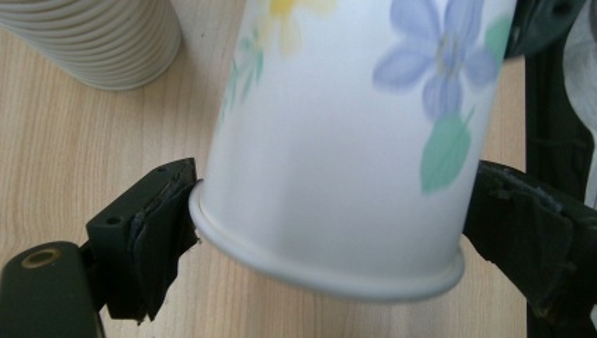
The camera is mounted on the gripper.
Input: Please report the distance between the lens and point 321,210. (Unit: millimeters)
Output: 59 millimeters.
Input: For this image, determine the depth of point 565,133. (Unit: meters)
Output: 0.203 meters.
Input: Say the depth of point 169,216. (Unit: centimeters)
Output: 7.7 centimeters.
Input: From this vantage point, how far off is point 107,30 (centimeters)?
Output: 13.2 centimeters.
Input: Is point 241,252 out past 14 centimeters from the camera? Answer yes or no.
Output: No.
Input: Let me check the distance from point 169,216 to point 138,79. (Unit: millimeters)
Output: 130 millimeters.
